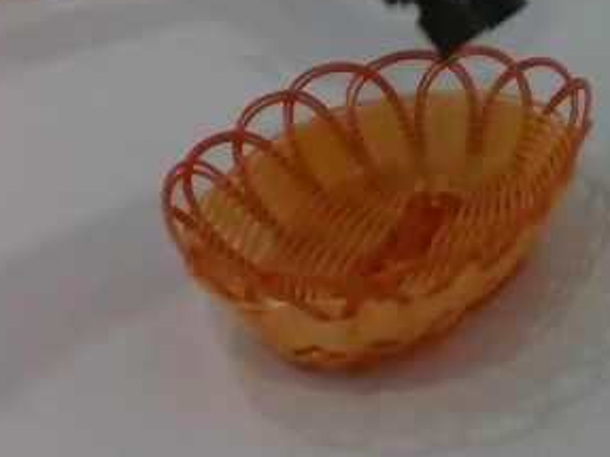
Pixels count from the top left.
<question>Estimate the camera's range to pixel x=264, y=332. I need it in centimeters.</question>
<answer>37.1</answer>
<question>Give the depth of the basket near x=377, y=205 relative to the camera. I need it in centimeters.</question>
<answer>44.0</answer>
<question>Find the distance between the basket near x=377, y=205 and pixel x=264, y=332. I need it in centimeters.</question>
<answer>8.6</answer>
